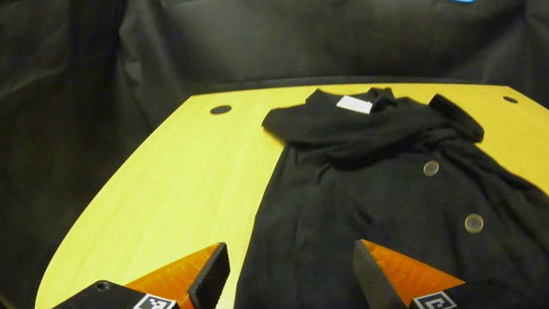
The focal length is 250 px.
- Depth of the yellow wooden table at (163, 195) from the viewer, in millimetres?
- 282 millimetres or so.
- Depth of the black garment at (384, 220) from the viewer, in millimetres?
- 210 millimetres or so.
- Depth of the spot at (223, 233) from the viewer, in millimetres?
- 228 millimetres or so.
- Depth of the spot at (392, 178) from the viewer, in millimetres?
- 261 millimetres or so.
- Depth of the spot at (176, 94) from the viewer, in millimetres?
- 837 millimetres or so.
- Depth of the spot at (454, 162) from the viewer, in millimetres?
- 252 millimetres or so.
